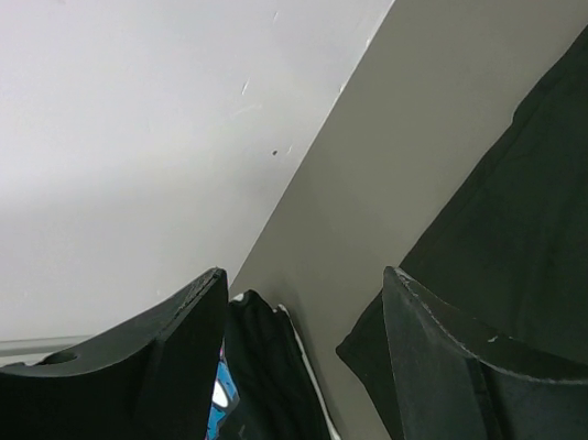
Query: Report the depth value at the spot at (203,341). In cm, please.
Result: Around 12 cm.
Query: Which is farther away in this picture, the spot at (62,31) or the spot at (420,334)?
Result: The spot at (62,31).
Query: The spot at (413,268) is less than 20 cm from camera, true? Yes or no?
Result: No.
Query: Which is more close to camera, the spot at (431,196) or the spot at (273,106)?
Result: The spot at (431,196).
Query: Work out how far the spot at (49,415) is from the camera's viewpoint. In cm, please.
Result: Around 5 cm.
